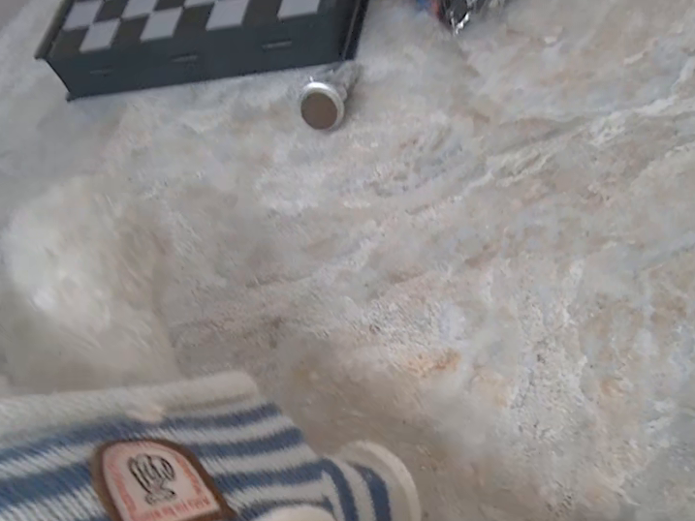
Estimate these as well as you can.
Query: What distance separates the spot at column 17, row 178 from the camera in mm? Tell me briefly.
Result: It's roughly 544 millimeters from the lens.
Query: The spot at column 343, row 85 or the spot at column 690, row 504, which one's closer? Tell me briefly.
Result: The spot at column 690, row 504 is the nearer one.
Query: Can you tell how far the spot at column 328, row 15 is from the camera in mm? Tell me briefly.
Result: The depth is 471 millimeters.
